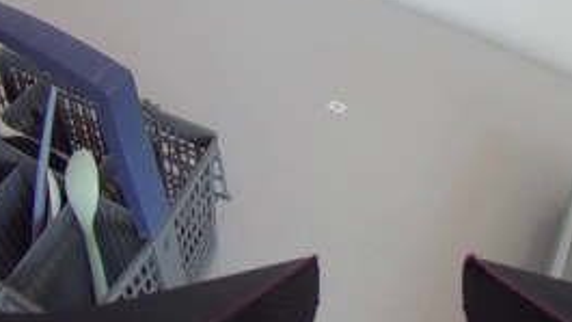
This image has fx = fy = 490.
Q: The spot at (298, 221): more than 600 millimetres from the lens or not? Return JSON.
A: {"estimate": false}
Q: I need to know: is the spot at (212, 70) nearer the camera than the spot at (5, 158) is? Return JSON.
A: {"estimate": false}
Q: Is the spot at (152, 197) or the spot at (419, 320) the nearer one? Return JSON.
A: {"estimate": "spot at (152, 197)"}
Q: Please determine how far apart the spot at (419, 320) and the spot at (152, 197) are. Give it in millimeters. A rough figure will do. Return JSON.
A: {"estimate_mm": 221}
